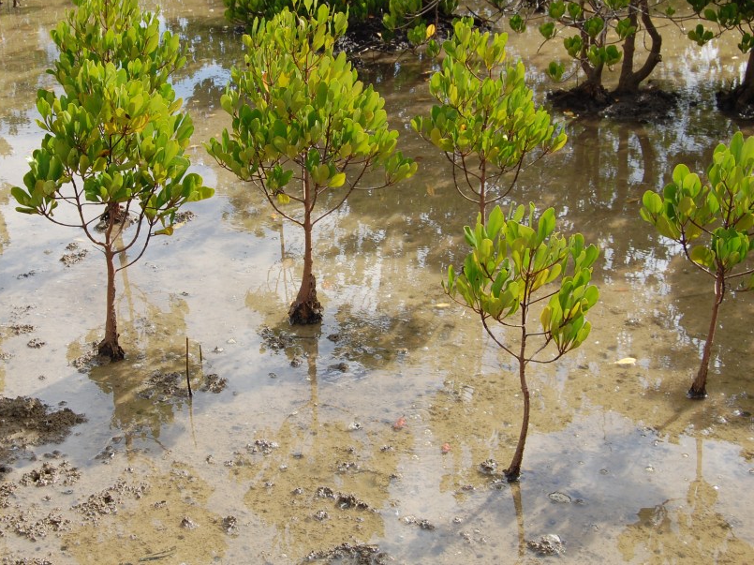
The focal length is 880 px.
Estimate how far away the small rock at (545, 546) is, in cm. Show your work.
Endpoints: (526, 544), (564, 544)
Real size ≈ 18.4 cm
Size in pixels = 564 − 526 = 38 px
Depth = focal length × real size / size in pixels = 880 × 18.4 / 38 = 426.1 cm
